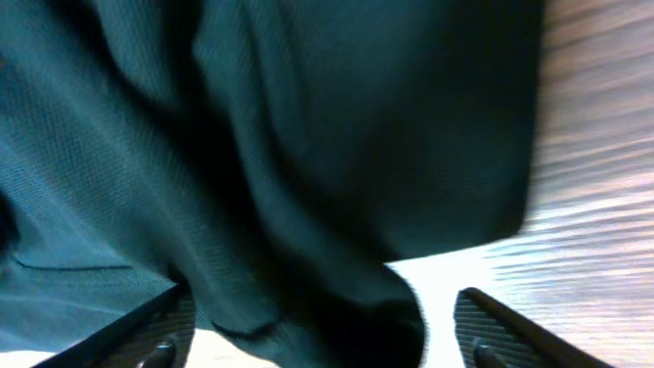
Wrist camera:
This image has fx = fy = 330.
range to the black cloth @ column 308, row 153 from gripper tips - 43 millimetres
